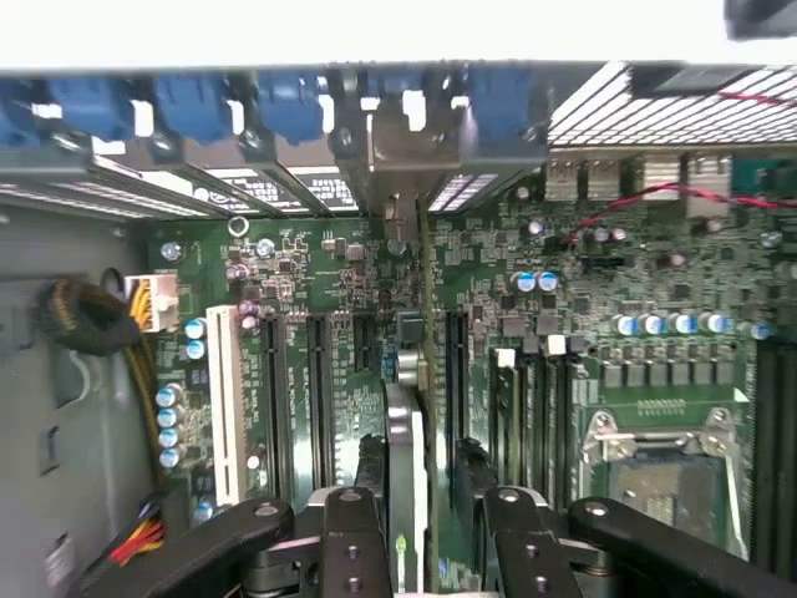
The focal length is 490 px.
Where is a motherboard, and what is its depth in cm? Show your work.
Position in the image: (588, 351)
Opposite edges: (159, 415), (756, 347)
Apparent size = sqrt((756 - 159)**2 + (415 - 347)**2) = 601 px
Actual size ~ 27.1 cm
Depth = focal length * actual size / apparent size = 490 * 27.1 / 601 = 22.1 cm
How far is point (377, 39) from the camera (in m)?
0.067
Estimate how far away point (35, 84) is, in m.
0.098
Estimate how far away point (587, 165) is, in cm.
20.1
